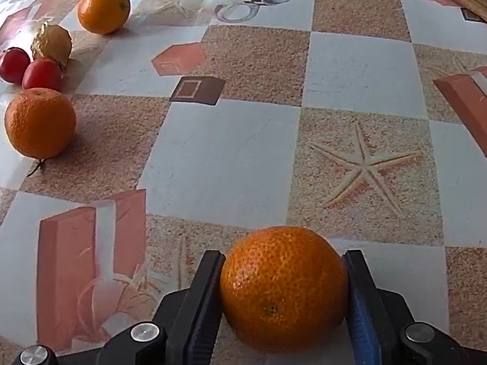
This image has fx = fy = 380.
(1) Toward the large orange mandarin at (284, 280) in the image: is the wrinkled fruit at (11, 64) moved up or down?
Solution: Down.
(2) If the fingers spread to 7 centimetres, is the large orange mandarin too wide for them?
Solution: No.
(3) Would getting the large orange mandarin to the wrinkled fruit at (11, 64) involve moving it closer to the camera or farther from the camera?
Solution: Farther.
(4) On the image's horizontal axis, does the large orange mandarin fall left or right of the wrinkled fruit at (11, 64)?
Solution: Right.
